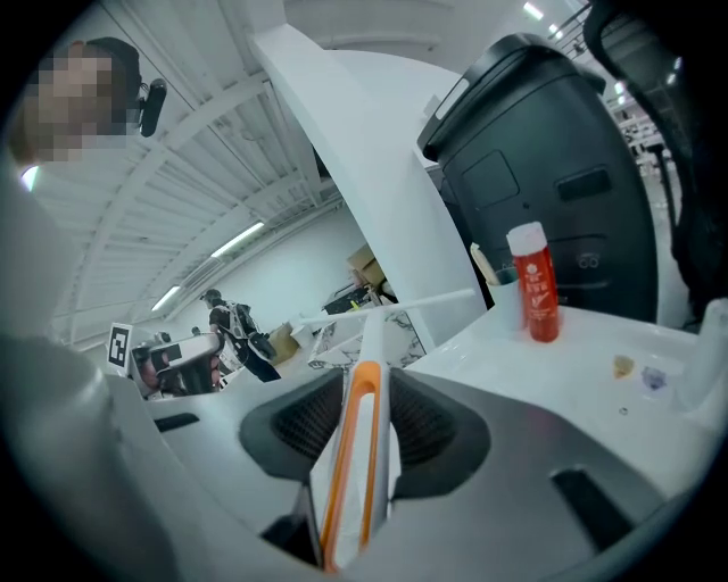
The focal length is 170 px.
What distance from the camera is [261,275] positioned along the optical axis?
3659 millimetres

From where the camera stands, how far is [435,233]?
19.03 inches

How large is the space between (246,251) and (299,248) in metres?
1.337

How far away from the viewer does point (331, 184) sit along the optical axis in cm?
286.3

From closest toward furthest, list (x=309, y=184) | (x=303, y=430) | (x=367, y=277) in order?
(x=303, y=430)
(x=367, y=277)
(x=309, y=184)

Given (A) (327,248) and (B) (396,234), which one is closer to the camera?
(B) (396,234)

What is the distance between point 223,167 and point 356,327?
239.3 cm

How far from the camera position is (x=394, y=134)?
438mm

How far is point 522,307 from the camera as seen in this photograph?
0.837 feet

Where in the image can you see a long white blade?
(393, 306)

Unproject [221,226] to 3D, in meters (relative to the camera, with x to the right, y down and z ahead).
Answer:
(-2.475, -1.063, 2.368)

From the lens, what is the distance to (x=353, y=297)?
165.6 centimetres

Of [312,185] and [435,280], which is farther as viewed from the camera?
[312,185]

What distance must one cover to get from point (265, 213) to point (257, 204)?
43.2 centimetres

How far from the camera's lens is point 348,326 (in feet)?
3.529

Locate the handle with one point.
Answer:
[352, 454]

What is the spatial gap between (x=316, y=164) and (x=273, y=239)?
2.096 metres

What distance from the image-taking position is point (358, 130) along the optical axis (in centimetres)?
42.4

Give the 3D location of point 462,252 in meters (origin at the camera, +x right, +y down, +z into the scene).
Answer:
(0.315, -0.112, 0.499)
